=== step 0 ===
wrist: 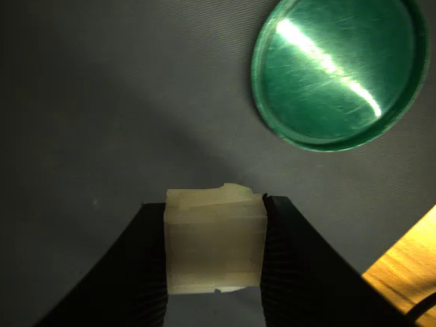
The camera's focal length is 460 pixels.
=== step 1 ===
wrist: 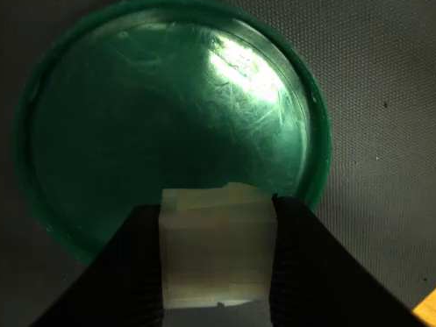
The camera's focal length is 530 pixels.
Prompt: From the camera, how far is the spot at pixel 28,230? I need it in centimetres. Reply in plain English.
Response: That's 18.7 cm.

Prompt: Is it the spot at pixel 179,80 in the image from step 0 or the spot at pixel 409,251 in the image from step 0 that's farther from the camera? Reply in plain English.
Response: The spot at pixel 409,251 in the image from step 0 sits farther back.

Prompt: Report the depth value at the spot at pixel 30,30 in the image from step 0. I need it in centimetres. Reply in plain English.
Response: 21.3 cm from the camera.

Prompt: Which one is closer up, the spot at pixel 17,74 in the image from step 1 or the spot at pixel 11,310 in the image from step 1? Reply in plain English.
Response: The spot at pixel 17,74 in the image from step 1 sits closer.

